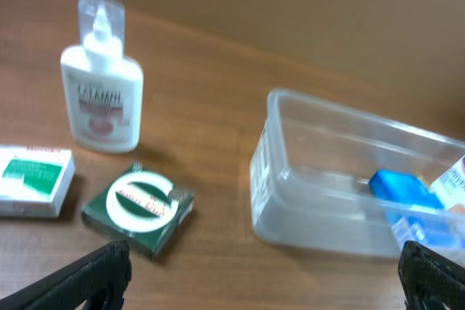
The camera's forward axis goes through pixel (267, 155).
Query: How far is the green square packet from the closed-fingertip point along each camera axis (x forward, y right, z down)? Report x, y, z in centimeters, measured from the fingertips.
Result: 12.8, -10.3, 1.2
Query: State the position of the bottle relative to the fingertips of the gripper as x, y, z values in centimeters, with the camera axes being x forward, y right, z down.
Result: 12.8, -13.1, -9.8
